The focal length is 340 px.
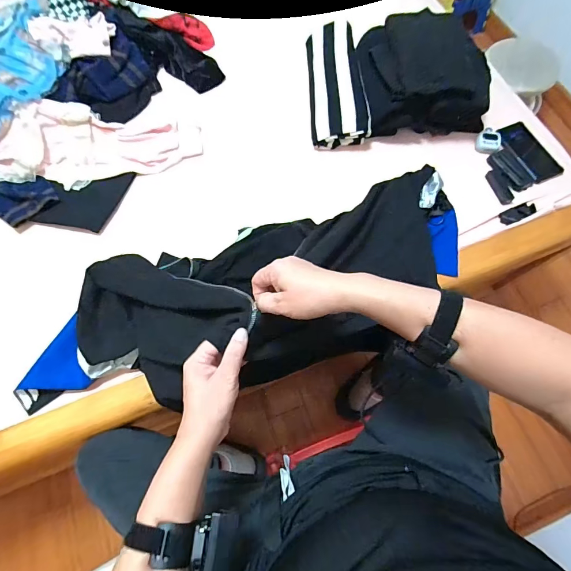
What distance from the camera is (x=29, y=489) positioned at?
1.007m

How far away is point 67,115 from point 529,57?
1.510 metres

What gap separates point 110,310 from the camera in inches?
25.76

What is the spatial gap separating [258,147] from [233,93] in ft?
0.615

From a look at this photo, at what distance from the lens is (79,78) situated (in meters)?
0.817

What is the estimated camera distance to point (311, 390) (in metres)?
1.108

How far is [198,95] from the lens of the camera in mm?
895

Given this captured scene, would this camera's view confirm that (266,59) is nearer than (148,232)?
No

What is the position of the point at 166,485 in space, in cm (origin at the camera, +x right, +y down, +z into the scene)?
(-12.0, 20.2, 34.8)

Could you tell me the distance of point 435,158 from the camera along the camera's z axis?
833 millimetres

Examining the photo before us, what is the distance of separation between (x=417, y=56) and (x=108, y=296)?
0.825 m

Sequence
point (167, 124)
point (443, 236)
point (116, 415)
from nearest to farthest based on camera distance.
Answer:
point (116, 415) → point (443, 236) → point (167, 124)

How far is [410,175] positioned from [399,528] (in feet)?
2.066

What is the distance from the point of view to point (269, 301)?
40.7cm

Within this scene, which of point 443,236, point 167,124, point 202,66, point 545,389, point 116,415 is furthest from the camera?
point 202,66

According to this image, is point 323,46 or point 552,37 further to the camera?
point 552,37

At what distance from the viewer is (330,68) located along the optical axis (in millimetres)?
839

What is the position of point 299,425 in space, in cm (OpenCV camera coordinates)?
(4.3, 44.7, 110.1)

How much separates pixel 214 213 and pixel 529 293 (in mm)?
1355

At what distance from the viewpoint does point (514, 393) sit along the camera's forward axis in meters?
0.312

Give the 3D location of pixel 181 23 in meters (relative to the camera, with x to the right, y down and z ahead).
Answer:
(-0.278, -0.698, 0.920)

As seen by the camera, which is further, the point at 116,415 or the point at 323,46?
the point at 323,46

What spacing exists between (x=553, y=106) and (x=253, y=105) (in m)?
1.343
